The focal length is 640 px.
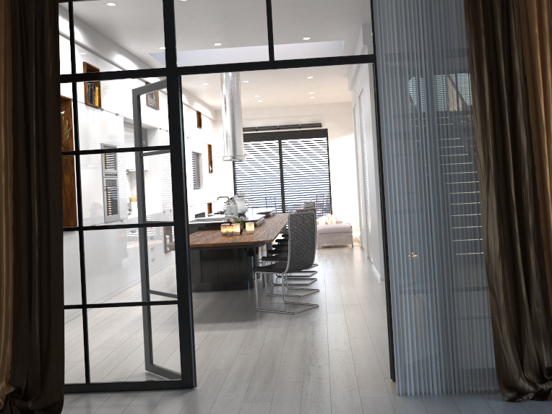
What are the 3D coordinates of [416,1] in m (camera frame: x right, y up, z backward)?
(0.88, 1.28, -3.91)

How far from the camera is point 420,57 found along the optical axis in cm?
392

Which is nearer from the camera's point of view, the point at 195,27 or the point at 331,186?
the point at 195,27

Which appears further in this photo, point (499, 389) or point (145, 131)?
point (145, 131)

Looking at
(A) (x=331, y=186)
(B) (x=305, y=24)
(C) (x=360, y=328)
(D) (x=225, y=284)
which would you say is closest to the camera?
(B) (x=305, y=24)

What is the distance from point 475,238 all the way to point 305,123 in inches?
506

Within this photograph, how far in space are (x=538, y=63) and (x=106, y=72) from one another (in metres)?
2.77

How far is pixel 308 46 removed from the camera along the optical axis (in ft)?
13.8

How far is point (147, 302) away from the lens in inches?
171

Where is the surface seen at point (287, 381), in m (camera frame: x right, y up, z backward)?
(0.08, -1.17, -4.39)

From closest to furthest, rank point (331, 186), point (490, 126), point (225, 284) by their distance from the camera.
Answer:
point (490, 126)
point (225, 284)
point (331, 186)

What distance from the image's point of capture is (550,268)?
3826 millimetres

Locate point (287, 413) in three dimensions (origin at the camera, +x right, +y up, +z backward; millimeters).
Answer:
(70, -1191, -3788)

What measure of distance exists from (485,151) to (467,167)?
19 centimetres

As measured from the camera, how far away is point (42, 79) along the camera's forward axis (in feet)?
13.2

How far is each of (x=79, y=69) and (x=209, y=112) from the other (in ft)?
38.5

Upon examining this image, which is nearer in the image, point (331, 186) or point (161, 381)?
point (161, 381)

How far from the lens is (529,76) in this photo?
3.84 metres

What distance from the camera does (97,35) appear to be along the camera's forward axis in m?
4.30

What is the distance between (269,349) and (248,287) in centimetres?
305

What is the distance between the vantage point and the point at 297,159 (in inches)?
675

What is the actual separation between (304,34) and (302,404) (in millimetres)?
2349

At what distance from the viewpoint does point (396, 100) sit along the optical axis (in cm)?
392
